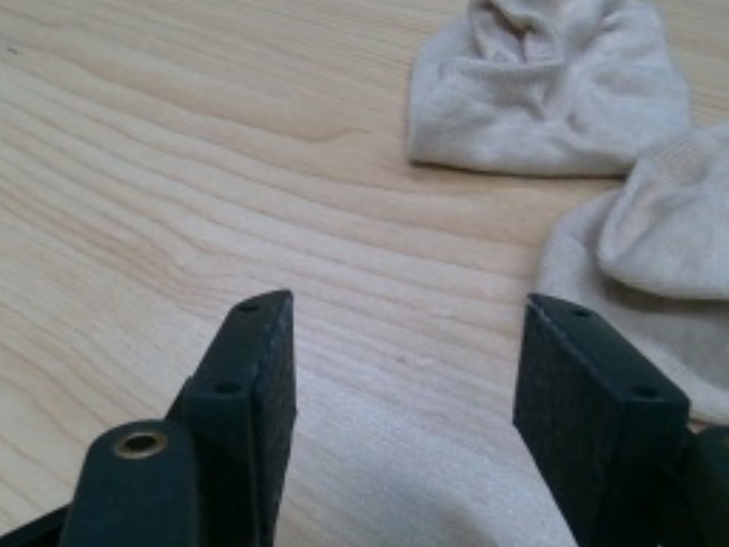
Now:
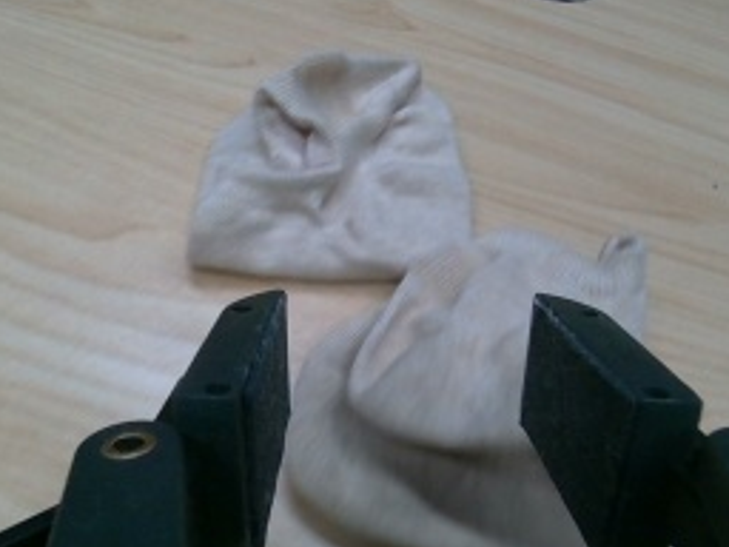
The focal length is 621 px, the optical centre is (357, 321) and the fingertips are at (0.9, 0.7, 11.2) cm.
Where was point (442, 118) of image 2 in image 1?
[652, 22]
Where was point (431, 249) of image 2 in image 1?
[661, 138]
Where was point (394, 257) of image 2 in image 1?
[621, 148]
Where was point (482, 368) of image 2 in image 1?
out of view
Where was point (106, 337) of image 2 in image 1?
[338, 222]
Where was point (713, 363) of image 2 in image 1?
out of view
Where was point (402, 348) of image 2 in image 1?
[646, 225]
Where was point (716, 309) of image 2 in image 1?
out of view
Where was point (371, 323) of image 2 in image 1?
[608, 204]
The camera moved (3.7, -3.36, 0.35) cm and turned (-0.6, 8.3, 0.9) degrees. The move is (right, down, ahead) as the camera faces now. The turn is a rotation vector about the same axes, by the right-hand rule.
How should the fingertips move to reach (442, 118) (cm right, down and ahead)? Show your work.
In image 1: (652, 22)
Lens distortion: small
Without the rotation = (652, 22) rotated by (0.6, -8.3, -0.9) degrees = (545, 27)
Disparity in x = 545 - 442 = 103 px
Pixels from centre = 545 - 357 = 188 px
Depth = (focal length · move right - pixels from centre · move ahead) / disparity = (621 · 3.7 - 188 · 0.35) / 103 = (2297.7 - 65.8) / 103 = 2231.9 / 103 = 21.7 cm
Right of the camera = (x - centre x) · depth / focal length = (442 - 357) · 21.7 / 621 = 3.0 cm
Down from the camera = (y - centre y) · depth / focal length = (118 - 321) · 21.7 / 621 = -7.1 cm
Offset = (right, down, depth) - fingertips = (3.0, -7.1, 21.7) - (0.9, 0.7, 11.2) = (2.1, -7.8, 10.5) cm
Between the fingers? no
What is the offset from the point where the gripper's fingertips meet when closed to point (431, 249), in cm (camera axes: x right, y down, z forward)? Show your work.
In image 1: (661, 138)
Lens distortion: small
Without the rotation = (661, 138) rotated by (0.6, -8.3, -0.9) degrees = (554, 138)
Disparity in x = 554 - 431 = 123 px
Pixels from centre = 554 - 357 = 197 px
Depth = (focal length · move right - pixels from centre · move ahead) / disparity = (621 · 3.7 - 197 · 0.35) / 123 = (2297.7 - 68.95) / 123 = 2228.75 / 123 = 18.1 cm
Right of the camera = (x - centre x) · depth / focal length = (431 - 357) · 18.1 / 621 = 2.2 cm
Down from the camera = (y - centre y) · depth / focal length = (249 - 321) · 18.1 / 621 = -2.1 cm
Offset = (right, down, depth) - fingertips = (2.2, -2.1, 18.1) - (0.9, 0.7, 11.2) = (1.3, -2.8, 6.9) cm
Between the fingers? no
